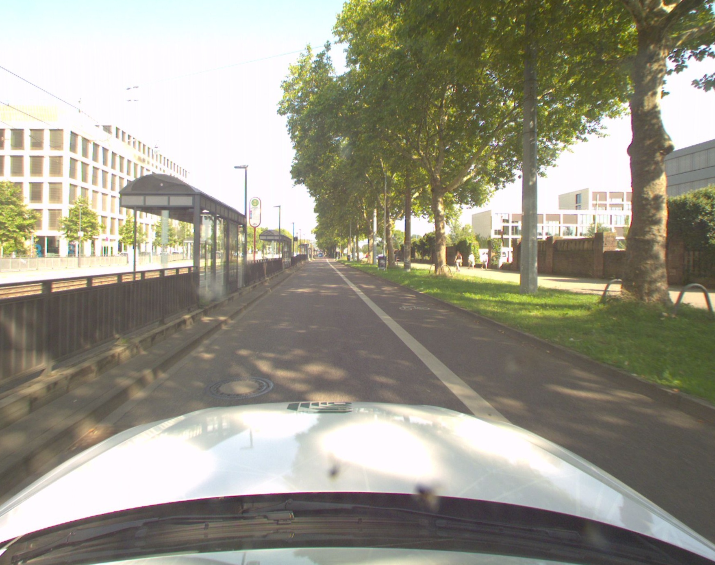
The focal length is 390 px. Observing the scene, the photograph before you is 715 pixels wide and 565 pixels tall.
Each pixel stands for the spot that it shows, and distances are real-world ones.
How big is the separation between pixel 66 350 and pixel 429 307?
8.67 meters

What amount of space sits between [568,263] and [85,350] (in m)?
27.4

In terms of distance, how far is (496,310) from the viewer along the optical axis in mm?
9702

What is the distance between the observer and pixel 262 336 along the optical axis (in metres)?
7.25

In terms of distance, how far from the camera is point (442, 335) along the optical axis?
7538 mm

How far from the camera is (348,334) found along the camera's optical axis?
24.4ft

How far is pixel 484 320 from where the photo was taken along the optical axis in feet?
28.6

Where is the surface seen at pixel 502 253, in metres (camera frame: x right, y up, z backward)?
(12.77, 2.71, -37.07)

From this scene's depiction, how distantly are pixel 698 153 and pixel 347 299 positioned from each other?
2562 inches

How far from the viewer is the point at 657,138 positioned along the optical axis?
8.92 metres

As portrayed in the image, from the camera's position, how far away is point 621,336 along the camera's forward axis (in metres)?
7.13

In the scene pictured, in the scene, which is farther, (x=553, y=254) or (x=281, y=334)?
(x=553, y=254)

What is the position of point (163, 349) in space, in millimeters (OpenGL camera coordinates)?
(-2890, -978, -5642)

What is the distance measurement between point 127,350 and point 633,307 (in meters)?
9.51

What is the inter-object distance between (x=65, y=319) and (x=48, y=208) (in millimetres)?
61690

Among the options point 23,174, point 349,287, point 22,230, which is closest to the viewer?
point 349,287

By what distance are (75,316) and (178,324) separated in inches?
111

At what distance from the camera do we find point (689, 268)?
716 inches

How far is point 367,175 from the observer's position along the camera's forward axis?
36.5m

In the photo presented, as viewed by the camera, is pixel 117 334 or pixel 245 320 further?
pixel 245 320

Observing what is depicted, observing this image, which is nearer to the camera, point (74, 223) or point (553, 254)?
point (553, 254)

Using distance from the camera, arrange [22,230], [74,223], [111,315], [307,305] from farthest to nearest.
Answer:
1. [74,223]
2. [22,230]
3. [307,305]
4. [111,315]

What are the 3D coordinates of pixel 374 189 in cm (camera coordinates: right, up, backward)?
(146, 873, -3706)
